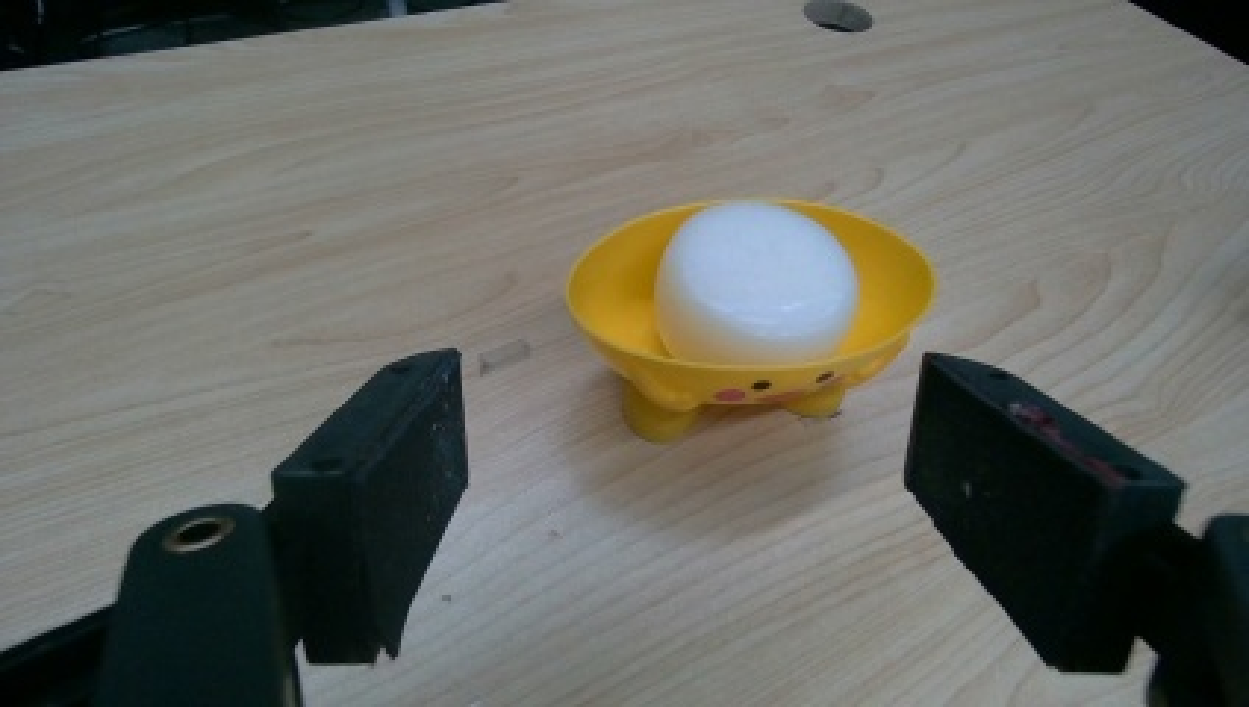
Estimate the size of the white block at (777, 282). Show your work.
True size: about 6.5 cm
Endpoints: (655, 282), (858, 282)
Size in the image = 858 - 655 = 203 px
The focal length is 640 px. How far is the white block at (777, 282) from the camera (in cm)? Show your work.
Distance = focal length * true size / size in the image = 640 * 6.5 / 203 = 20.5 cm
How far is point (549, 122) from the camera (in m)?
0.348
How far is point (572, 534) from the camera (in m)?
0.213
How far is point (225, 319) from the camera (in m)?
0.253
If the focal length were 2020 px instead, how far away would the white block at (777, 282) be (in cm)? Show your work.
Distance = focal length * true size / size in the image = 2020 * 6.5 / 203 = 64.7 cm
